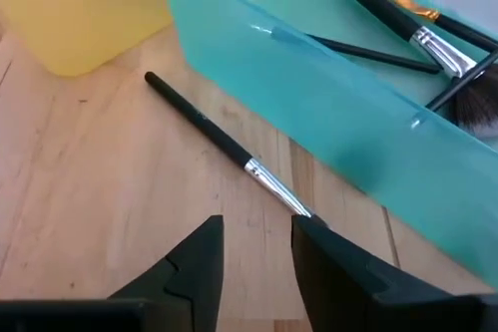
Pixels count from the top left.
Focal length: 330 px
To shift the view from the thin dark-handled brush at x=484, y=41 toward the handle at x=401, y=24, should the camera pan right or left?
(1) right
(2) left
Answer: 2
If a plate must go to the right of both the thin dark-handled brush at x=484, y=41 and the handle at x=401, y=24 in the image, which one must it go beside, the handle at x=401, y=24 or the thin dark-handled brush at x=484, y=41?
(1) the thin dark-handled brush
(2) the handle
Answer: 1
